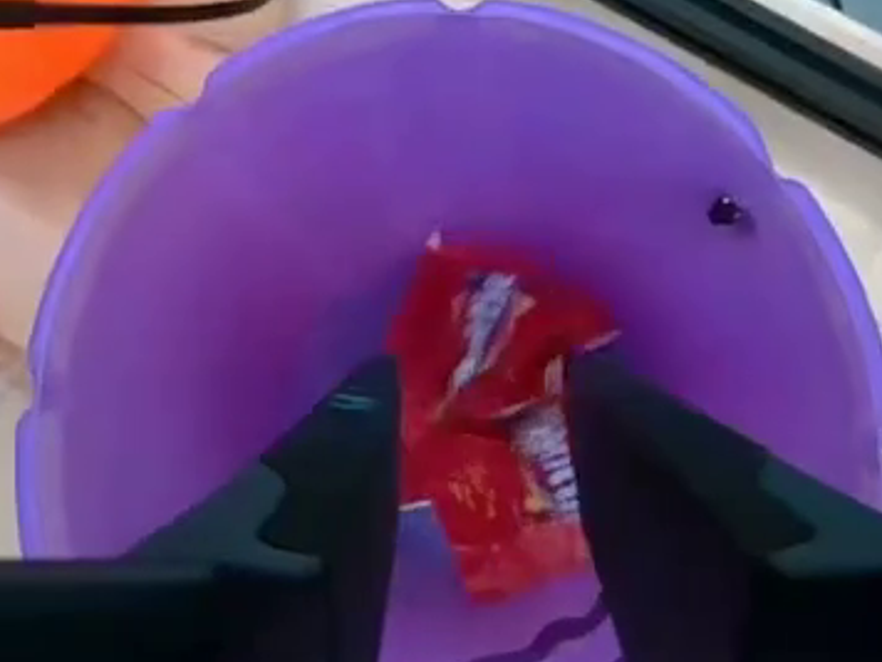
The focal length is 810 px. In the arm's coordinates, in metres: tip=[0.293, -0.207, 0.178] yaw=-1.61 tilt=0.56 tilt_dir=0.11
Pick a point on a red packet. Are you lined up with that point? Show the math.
Red packet: pixel (494, 323)
Spot straight below the gripper: (505, 408)
Offset right in the image: about -0.003 m
Offset up in the image: about 0.027 m
Image right, in the arm's axes = (cos(yaw), sin(yaw)) = (cos(-1.61), sin(-1.61)) = (-0.039, -0.999)
Image up, in the arm's axes = (-sin(yaw), cos(yaw)) = (0.999, -0.039)
Move = offset right * image right + offset up * image up = -0.003 * (-0.039, -0.999) + 0.027 * (0.999, -0.039) = (0.027, 0.002) m
Goal = tip + move = (0.293, -0.207) + (0.027, 0.002) = (0.320, -0.205) m
Distance to move = sqrt(0.027^2 + 0.002^2) = 0.027 m
Lined up (within 0.02 m)? 0.027 >= 0.02, so no
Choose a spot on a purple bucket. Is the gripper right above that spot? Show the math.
Purple bucket: pixel (417, 117)
Spot straight below the gripper: (505, 408)
Offset right in the image: about -0.022 m
Offset up in the image: about 0.072 m
Image right, in the arm's axes = (cos(yaw), sin(yaw)) = (cos(-1.61), sin(-1.61)) = (-0.039, -0.999)
Image up, in the arm's axes = (-sin(yaw), cos(yaw)) = (0.999, -0.039)
Move = offset right * image right + offset up * image up = -0.022 * (-0.039, -0.999) + 0.072 * (0.999, -0.039) = (0.073, 0.019) m
Goal = tip + move = (0.293, -0.207) + (0.073, 0.019) = (0.366, -0.188) m
Distance to move = sqrt(0.073^2 + 0.019^2) = 0.075 m
Lined up (within 0.02 m)? 0.075 >= 0.02, so no
